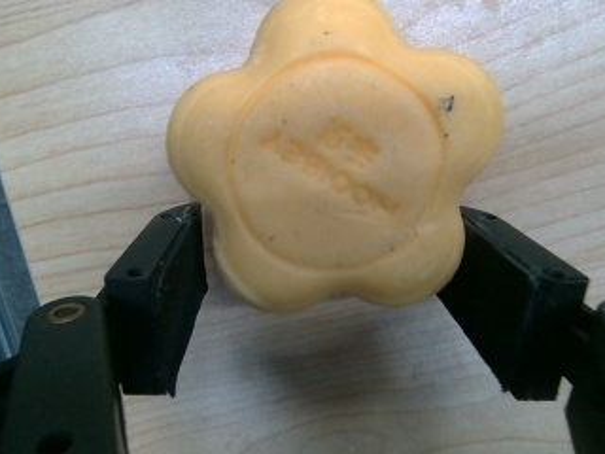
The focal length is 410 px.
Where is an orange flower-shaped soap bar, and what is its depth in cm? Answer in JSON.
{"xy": [333, 140], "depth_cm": 6.6}
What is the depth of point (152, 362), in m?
0.07
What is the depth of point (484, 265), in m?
0.08
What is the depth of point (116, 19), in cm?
10.3
